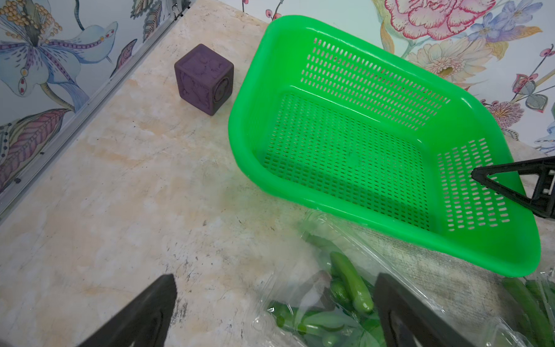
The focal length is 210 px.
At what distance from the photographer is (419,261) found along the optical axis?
11.87 inches

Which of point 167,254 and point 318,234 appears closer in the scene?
point 167,254

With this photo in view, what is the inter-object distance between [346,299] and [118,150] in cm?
30.4

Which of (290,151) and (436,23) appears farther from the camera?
(436,23)

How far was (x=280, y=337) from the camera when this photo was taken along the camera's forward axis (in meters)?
0.220

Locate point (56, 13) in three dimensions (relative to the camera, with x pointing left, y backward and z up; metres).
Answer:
(0.258, -0.236, 0.175)

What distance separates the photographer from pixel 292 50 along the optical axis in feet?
1.012

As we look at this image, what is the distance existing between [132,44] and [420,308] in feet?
1.616

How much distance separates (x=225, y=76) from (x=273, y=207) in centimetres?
17.6

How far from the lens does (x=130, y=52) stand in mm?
361

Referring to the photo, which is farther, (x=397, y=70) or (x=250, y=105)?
(x=397, y=70)

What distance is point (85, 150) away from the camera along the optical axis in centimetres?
24.1

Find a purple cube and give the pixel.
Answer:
[204,79]

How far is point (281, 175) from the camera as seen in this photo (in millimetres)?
289

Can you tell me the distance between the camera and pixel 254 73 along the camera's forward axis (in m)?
0.220

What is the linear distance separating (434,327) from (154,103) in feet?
1.120

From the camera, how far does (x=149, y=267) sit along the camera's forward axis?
0.214 metres

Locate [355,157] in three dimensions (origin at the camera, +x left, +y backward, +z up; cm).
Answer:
(-12.8, -34.3, 2.5)
